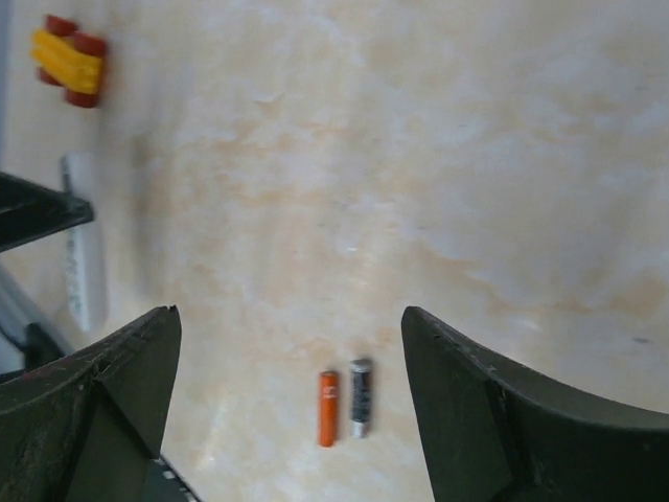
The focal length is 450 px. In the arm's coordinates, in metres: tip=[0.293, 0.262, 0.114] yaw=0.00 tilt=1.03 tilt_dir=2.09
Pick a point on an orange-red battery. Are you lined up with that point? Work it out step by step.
Orange-red battery: pixel (328, 379)
Where the gripper would land, going straight down: (416, 291)
Offset right in the image ≈ -0.051 m
Offset up in the image ≈ -0.054 m
Image right, in the arm's axes = (cos(yaw), sin(yaw)) = (cos(0.00), sin(0.00)) = (1.000, 0.000)
Image up, in the arm's axes = (-sin(yaw), cos(yaw)) = (0.000, 1.000)
Move = offset right · image right + offset up · image up = -0.051 · (1.000, 0.000) + (-0.054) · (0.000, 1.000) = (-0.051, -0.054) m
Target = tip + move = (0.293, 0.262) + (-0.051, -0.054) = (0.242, 0.208) m
Distance to move = √((-0.051)² + (-0.054)²) = 0.074 m
Lined up (within 0.02 m)? 0.074 ≥ 0.02, so no
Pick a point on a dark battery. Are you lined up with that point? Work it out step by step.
Dark battery: pixel (363, 363)
Where the gripper would land, going straight down: (416, 291)
Offset right in the image ≈ -0.030 m
Offset up in the image ≈ -0.041 m
Image right, in the arm's axes = (cos(yaw), sin(yaw)) = (cos(0.00), sin(0.00)) = (1.000, 0.000)
Image up, in the arm's axes = (-sin(yaw), cos(yaw)) = (0.000, 1.000)
Move = offset right · image right + offset up · image up = -0.030 · (1.000, 0.000) + (-0.041) · (0.000, 1.000) = (-0.030, -0.041) m
Target = tip + move = (0.293, 0.262) + (-0.030, -0.041) = (0.263, 0.221) m
Distance to move = √((-0.030)² + (-0.041)²) = 0.051 m
Lined up (within 0.02 m)? 0.051 ≥ 0.02, so no
